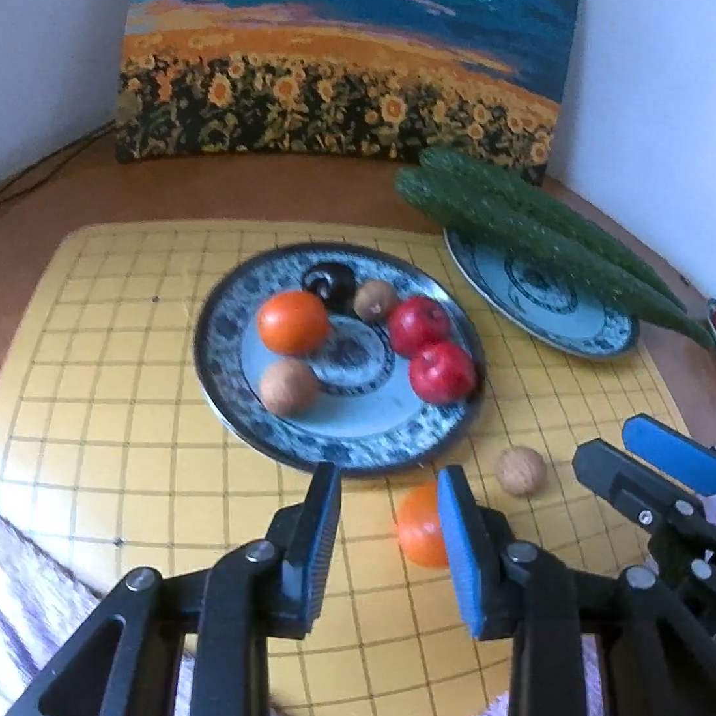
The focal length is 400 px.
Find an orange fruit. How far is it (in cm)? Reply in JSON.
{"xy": [292, 320], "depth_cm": 17.5}
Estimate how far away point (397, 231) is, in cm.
29.3
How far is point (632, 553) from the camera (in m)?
0.178
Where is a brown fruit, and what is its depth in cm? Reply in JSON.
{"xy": [289, 384], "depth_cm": 16.1}
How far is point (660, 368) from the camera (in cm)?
29.1
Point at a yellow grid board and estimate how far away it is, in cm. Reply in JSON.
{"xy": [108, 455], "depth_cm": 14.3}
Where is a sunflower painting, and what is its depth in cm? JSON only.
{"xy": [387, 43], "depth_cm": 29.6}
